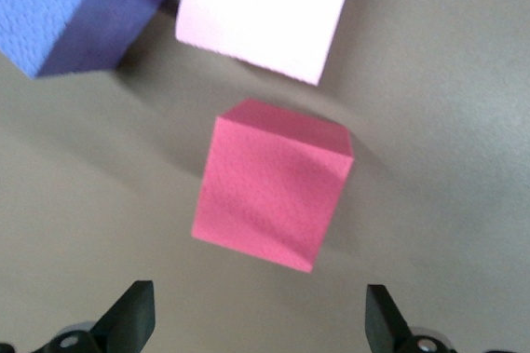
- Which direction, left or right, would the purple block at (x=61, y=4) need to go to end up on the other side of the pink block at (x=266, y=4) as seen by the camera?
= right
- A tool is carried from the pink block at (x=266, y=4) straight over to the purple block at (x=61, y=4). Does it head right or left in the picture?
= left
